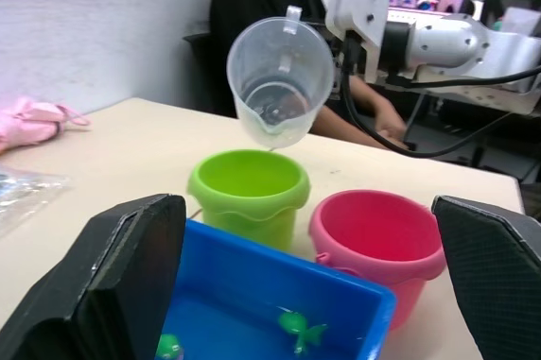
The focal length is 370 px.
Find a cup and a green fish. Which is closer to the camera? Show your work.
Cup: at (281, 68), depth ≈ 35.9 cm
Green fish: at (293, 321), depth ≈ 29.1 cm
Depths: 29.1 < 35.9
Closer to the camera: green fish
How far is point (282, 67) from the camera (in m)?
0.358
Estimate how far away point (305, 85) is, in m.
0.354
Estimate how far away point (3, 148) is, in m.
0.583
